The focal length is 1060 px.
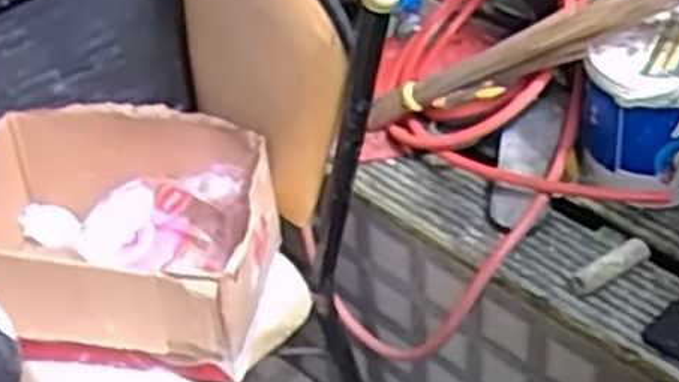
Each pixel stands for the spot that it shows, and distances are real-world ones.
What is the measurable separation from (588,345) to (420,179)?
31.5 cm

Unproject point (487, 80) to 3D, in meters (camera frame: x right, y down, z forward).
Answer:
(0.193, -0.145, 1.374)

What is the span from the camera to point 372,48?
3.758ft

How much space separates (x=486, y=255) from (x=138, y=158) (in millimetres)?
443

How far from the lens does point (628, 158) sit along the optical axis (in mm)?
1321

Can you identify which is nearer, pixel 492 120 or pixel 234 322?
pixel 234 322

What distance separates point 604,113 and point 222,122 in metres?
0.47

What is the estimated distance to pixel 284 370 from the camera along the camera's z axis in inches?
71.89

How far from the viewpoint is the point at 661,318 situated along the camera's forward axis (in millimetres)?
1201

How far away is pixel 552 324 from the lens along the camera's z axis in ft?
4.12

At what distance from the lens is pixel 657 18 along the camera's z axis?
1.26m

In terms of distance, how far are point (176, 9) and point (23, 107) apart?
23.0cm

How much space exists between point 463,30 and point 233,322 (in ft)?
2.28

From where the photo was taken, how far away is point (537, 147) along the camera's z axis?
1.37 m

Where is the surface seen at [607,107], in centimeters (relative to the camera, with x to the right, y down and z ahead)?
(32.9, -10.3, 128.7)

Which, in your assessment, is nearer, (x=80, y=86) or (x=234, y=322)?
(x=234, y=322)

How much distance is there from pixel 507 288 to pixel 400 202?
185 millimetres

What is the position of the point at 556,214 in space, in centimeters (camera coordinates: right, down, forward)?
(27.4, 3.0, 133.0)

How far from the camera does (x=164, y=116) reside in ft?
4.22

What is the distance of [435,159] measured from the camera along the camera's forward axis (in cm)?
139.4

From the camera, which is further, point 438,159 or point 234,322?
point 438,159
